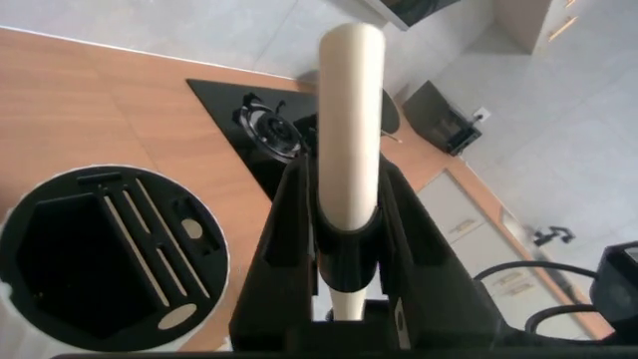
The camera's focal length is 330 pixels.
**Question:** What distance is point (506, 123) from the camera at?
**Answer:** ~2.044 m

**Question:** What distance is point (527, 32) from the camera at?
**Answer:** ~1.611 m

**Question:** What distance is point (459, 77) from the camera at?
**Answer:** ~2.135 m

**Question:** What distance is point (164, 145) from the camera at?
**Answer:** ~0.556 m

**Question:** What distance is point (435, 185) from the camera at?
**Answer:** ~1.909 m

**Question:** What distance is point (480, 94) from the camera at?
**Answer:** ~2.090 m

